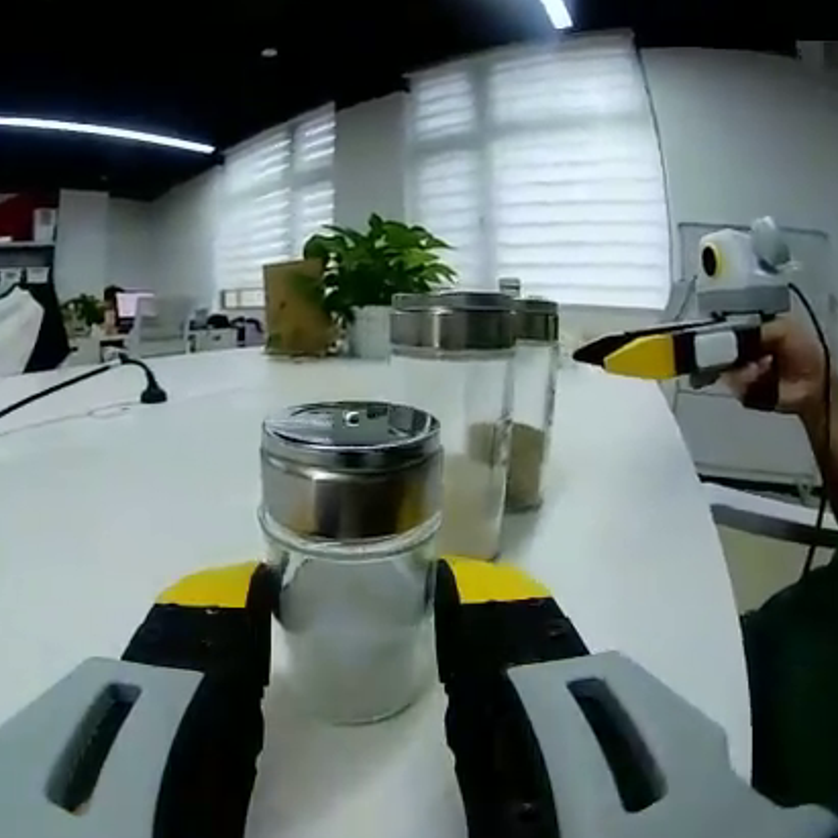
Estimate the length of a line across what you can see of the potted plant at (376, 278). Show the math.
Physical size ≈ 33.7 cm
Edge pixels: (324, 310), (439, 241)
Size in the image = √((439 - 324)² + (310 - 241)²) = 134 px
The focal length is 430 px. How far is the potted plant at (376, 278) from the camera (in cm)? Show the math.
Distance from the camera = focal length × physical size / size in the image = 430 × 33.7 / 134 = 108.1 cm
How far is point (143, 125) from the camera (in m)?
3.262
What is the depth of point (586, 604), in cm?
13.8
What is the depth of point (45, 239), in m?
3.749
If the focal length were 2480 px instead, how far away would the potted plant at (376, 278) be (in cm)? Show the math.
Distance from the camera = focal length × physical size / size in the image = 2480 × 33.7 / 134 = 623.7 cm
